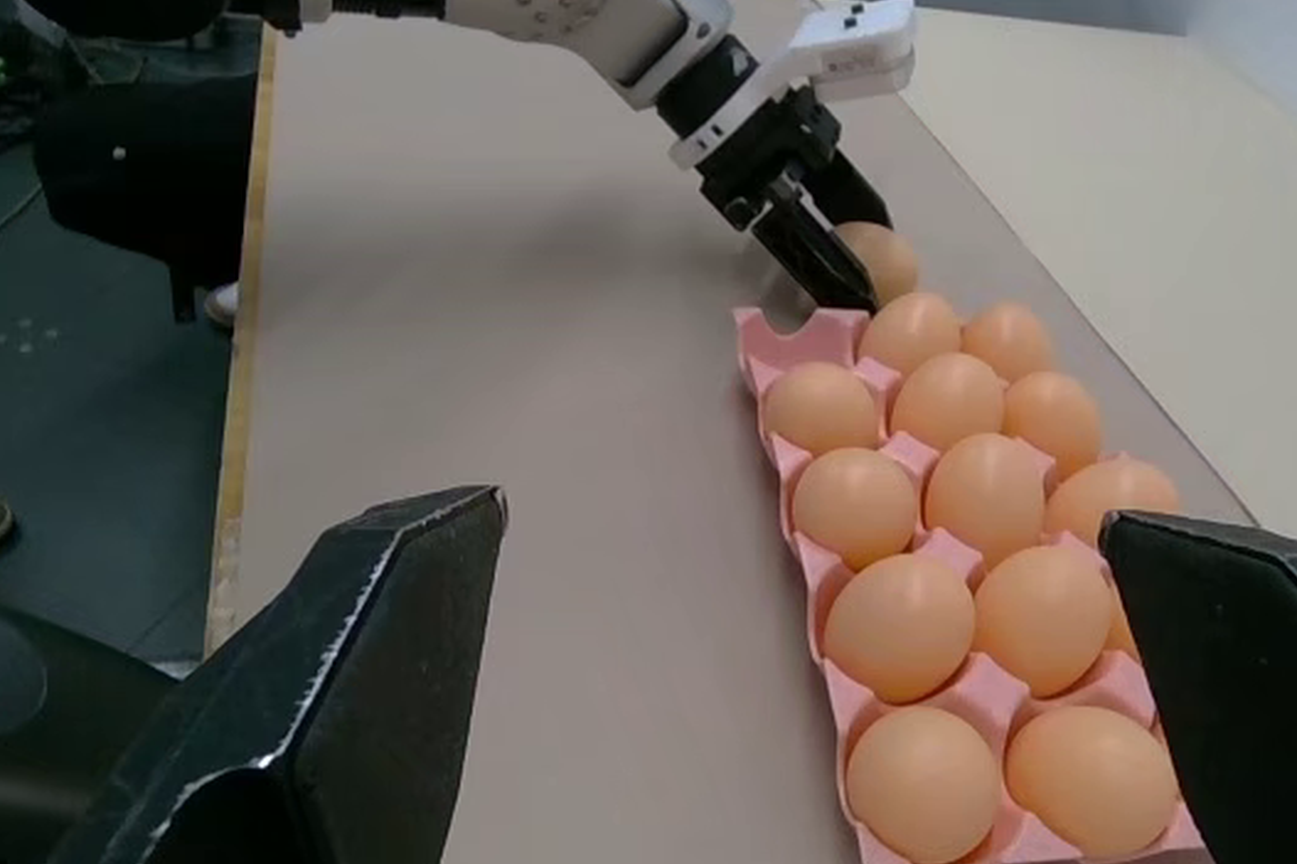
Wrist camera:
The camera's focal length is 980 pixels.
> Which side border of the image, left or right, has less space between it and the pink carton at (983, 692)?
right
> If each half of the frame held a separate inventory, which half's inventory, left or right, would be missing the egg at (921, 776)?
left
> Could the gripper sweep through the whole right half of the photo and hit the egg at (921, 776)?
yes
